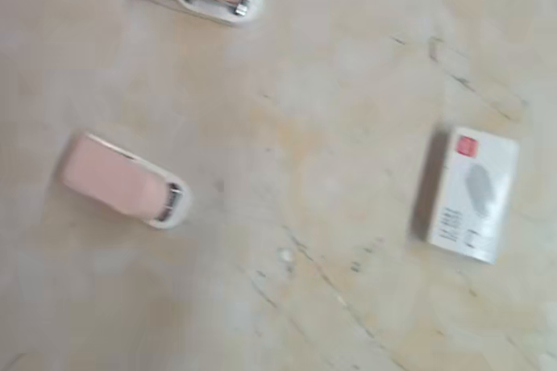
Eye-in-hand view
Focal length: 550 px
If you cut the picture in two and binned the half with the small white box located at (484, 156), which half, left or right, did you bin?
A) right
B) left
A
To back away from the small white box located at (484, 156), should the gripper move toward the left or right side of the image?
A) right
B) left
B
